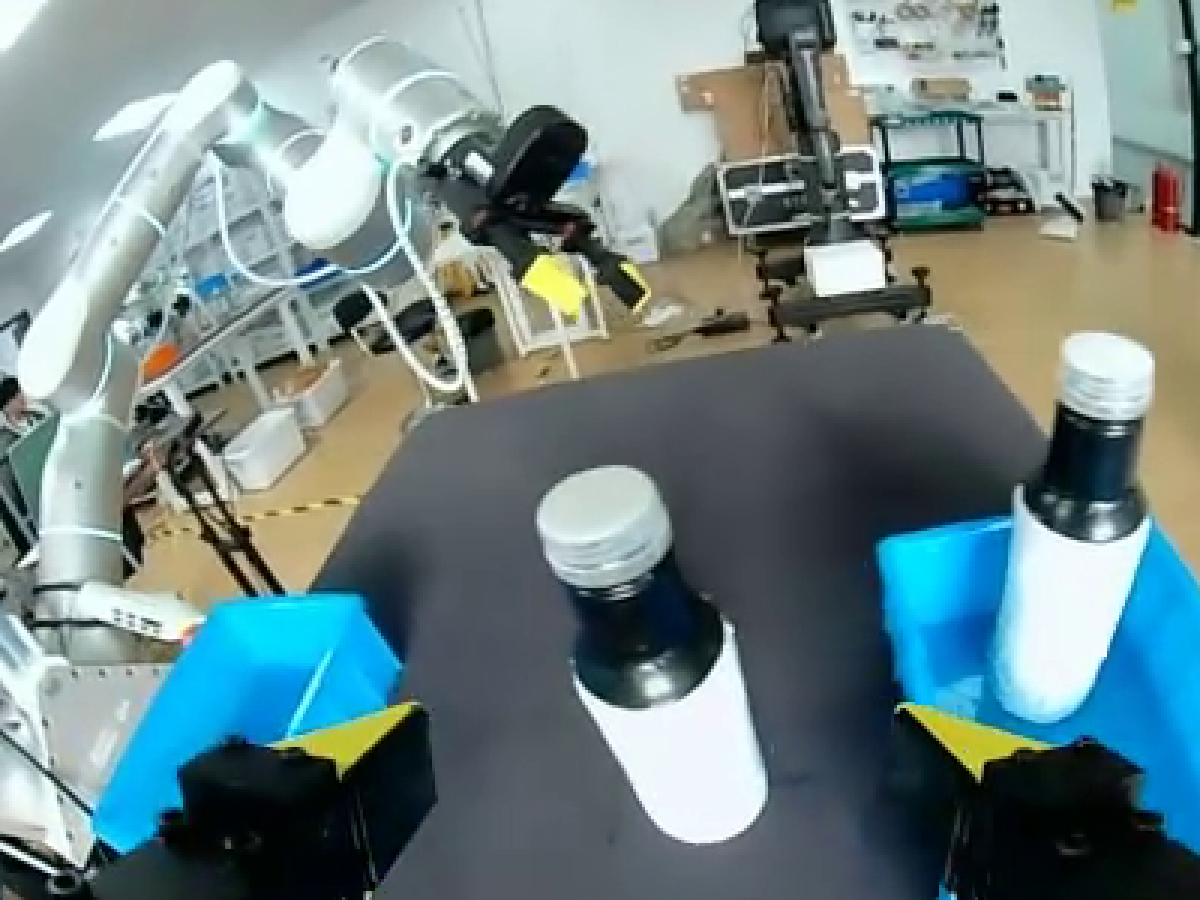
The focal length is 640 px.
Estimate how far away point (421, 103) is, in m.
0.42
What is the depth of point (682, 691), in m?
0.22
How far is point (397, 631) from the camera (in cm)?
45.4
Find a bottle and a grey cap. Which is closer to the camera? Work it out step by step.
Bottle: at (658, 670), depth ≈ 21.5 cm
Grey cap: at (598, 520), depth ≈ 19.1 cm
Comparison: 19.1 < 21.5
Closer to the camera: grey cap
